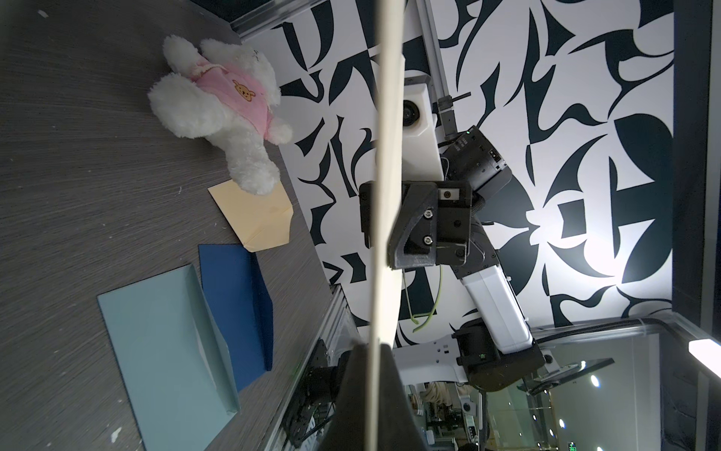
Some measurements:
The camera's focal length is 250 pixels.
Q: How far does the camera sit from the spot at pixel (x=314, y=349)? I need it in centimeters. Format: JSON
A: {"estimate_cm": 61.5}
Q: How far does the camera sit from the spot at pixel (x=473, y=15)? I need it in centimeters. Format: JSON
A: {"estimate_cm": 58.8}
Q: How far does the camera sit from the spot at pixel (x=581, y=182)? I need it in centimeters. Format: JSON
A: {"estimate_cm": 64.6}
Q: How far does the camera sit from the spot at pixel (x=578, y=136)? I need it in centimeters. Format: JSON
A: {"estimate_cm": 61.9}
Q: How far does the camera sit from the spot at pixel (x=323, y=201)? I need it in centimeters. Format: JSON
A: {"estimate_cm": 78.3}
Q: How far does the camera sit from the spot at pixel (x=404, y=433)? I need it in centimeters. Format: JSON
A: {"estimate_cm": 5.8}
Q: How far away does the spot at pixel (x=300, y=159) sit from the point where this was shot? I need it in centimeters. Format: JSON
A: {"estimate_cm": 75.7}
